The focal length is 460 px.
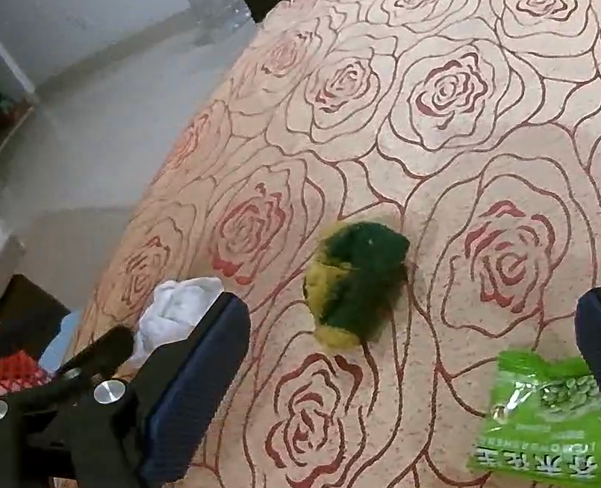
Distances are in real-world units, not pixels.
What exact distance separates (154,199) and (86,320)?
0.122 meters

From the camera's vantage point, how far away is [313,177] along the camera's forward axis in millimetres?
307

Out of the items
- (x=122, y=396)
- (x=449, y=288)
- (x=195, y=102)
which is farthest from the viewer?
(x=195, y=102)

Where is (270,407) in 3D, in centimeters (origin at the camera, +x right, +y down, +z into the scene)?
(-1.8, 8.3, 22.5)

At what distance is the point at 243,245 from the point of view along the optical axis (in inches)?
11.92

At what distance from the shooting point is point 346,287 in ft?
0.691

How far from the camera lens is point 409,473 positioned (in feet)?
0.569

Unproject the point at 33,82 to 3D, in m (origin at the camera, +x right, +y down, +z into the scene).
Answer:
(-2.279, -1.176, 3.174)

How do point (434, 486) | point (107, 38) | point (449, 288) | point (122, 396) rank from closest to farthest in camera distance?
point (122, 396) → point (434, 486) → point (449, 288) → point (107, 38)

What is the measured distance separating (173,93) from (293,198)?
1524mm

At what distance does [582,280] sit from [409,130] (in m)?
0.155

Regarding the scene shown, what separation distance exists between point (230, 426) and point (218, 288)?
9.0 cm

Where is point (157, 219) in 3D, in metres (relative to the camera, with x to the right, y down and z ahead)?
(-0.121, -0.018, 0.375)

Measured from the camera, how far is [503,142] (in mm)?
245

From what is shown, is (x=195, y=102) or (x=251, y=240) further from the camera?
(x=195, y=102)

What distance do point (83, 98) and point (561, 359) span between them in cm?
274.3

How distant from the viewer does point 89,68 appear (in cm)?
270.7

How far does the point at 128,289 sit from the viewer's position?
1.117 ft

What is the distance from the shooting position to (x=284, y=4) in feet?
1.775

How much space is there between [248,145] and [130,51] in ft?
8.148

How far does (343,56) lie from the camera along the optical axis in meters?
0.386

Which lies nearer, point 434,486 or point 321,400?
point 434,486

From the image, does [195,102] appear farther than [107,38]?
No
